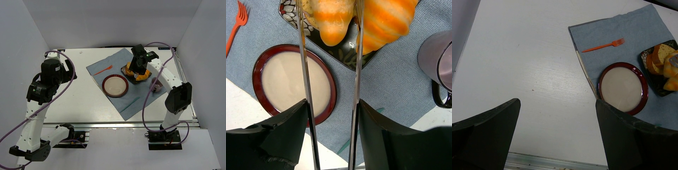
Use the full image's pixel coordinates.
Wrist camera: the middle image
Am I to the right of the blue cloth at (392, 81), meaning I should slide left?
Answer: No
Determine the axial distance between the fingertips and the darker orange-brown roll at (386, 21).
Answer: 4.3 inches
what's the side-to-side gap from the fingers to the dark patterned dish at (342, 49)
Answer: Right 0.5 inches
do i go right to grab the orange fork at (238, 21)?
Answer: No
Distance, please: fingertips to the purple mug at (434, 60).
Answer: 6.2 inches
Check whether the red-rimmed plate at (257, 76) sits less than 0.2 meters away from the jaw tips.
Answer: No
